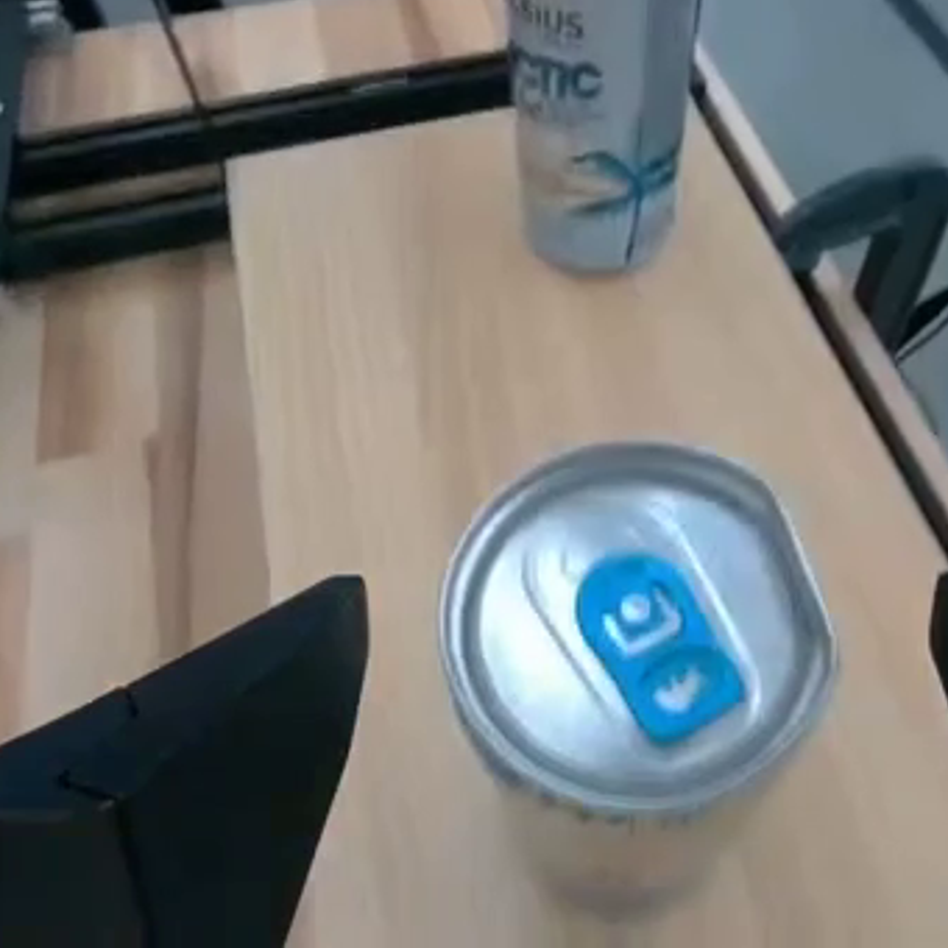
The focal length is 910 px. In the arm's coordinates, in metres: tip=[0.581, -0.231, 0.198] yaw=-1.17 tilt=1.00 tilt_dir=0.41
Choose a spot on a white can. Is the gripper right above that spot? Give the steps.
White can: at (598, 85)
Going straight down, the gripper lands at: (654, 702)
Offset right in the image ≈ -0.007 m
Offset up in the image ≈ 0.191 m
Image right, in the arm's axes = (cos(yaw), sin(yaw)) = (cos(-1.17), sin(-1.17)) = (0.390, -0.921)
Image up, in the arm's axes = (-sin(yaw), cos(yaw)) = (0.921, 0.390)
Move = offset right * image right + offset up * image up = -0.007 * (0.390, -0.921) + 0.191 * (0.921, 0.390) = (0.173, 0.081) m
New position = tip + move = (0.581, -0.231) + (0.173, 0.081) = (0.754, -0.150) m
Distance to move = sqrt(0.173^2 + 0.081^2) = 0.191 m
Lined up (within 0.02 m)? 0.191 >= 0.02, so no
